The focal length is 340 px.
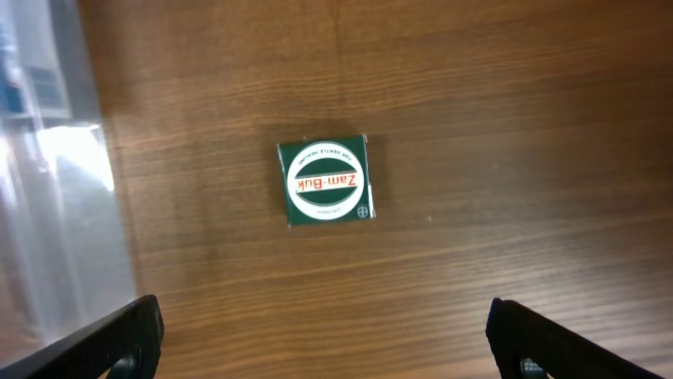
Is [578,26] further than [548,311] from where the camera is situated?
No

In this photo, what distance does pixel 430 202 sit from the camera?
0.920 ft

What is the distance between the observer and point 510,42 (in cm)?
26.5

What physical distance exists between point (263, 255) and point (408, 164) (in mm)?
141

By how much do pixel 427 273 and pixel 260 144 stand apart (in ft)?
0.575

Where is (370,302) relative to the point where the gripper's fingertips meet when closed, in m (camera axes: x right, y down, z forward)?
(0.032, 0.063, 0.197)

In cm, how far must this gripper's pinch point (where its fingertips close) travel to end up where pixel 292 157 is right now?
16.6

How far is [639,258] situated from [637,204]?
47 millimetres

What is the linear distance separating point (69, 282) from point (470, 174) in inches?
13.71

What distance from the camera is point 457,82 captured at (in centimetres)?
26.8

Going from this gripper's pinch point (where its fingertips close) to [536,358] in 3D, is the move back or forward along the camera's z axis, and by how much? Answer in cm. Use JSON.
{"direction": "back", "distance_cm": 1.9}

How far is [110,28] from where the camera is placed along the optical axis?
0.261 m

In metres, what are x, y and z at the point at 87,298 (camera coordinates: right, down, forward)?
(-0.210, 0.094, 0.289)

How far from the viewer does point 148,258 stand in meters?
0.285

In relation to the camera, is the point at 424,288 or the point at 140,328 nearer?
the point at 140,328

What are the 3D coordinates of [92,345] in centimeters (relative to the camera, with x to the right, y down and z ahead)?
(-4.8, 3.1, 6.7)

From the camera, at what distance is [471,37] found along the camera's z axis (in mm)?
264

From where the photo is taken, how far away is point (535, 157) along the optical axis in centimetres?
27.6

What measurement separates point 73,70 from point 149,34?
0.220 ft

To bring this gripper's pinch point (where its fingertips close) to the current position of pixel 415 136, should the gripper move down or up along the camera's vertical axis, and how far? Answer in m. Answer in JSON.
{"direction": "up", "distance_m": 0.076}

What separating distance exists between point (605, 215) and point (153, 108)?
0.381 meters

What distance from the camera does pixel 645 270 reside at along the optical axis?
0.290 meters

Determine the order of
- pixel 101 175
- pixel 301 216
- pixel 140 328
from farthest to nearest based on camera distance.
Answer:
1. pixel 101 175
2. pixel 301 216
3. pixel 140 328

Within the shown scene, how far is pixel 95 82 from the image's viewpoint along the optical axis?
0.872ft

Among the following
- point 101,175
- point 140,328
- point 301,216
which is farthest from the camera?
point 101,175

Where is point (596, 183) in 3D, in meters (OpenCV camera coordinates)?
(0.218, -0.004, 0.279)

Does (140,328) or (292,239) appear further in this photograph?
(292,239)
